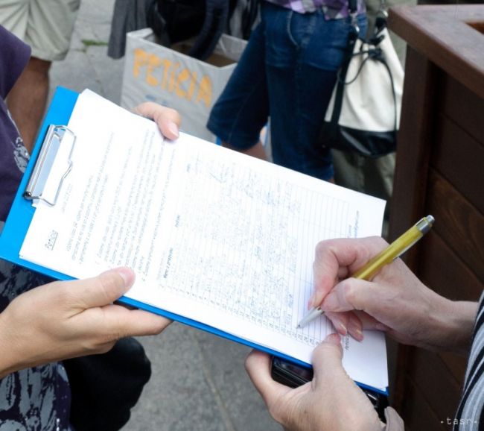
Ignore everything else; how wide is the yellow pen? roughly 0.4 inches
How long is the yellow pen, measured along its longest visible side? roughly 5.5 inches
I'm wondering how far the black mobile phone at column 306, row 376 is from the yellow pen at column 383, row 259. roughly 4.5 inches
